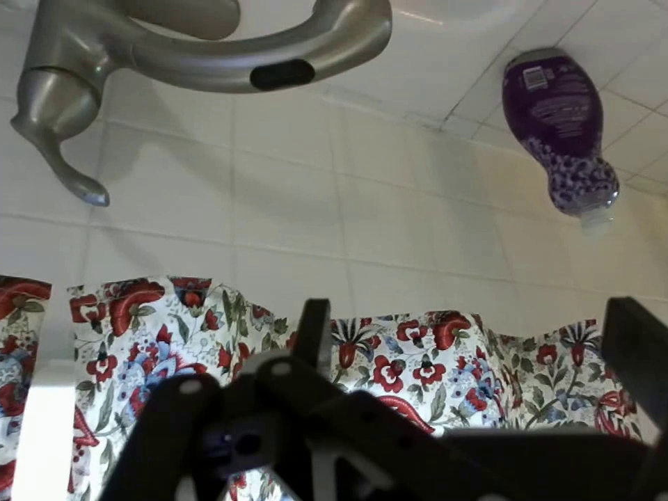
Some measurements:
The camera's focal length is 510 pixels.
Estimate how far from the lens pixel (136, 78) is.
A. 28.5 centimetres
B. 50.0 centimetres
B
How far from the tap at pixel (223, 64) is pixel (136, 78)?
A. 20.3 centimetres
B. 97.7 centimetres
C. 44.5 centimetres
A
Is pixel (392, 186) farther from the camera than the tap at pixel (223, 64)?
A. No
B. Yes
B
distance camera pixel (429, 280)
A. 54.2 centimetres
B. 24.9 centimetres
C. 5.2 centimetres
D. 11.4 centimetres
A
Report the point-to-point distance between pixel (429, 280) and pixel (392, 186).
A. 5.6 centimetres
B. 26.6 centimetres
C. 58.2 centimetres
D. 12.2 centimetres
D
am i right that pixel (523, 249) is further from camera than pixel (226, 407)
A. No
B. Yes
B
